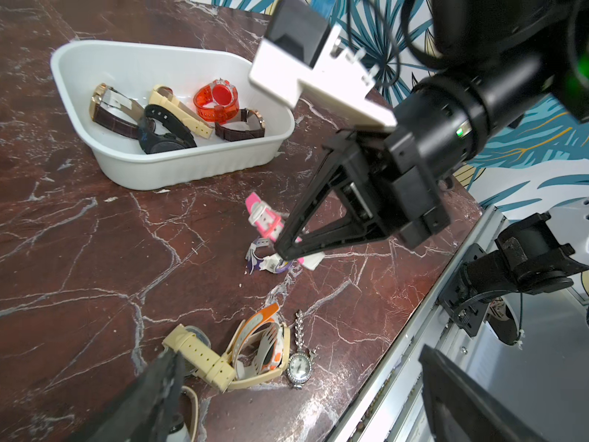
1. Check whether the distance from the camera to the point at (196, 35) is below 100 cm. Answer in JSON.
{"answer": true}
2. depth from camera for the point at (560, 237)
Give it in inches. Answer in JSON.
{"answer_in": 12.0}
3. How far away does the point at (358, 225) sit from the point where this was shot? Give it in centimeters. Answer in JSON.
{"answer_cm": 17.5}
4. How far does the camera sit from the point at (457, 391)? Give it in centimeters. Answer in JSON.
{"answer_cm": 7.2}
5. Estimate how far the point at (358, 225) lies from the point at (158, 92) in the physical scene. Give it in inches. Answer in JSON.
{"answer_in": 11.9}
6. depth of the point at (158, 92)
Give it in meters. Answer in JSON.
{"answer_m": 0.317}
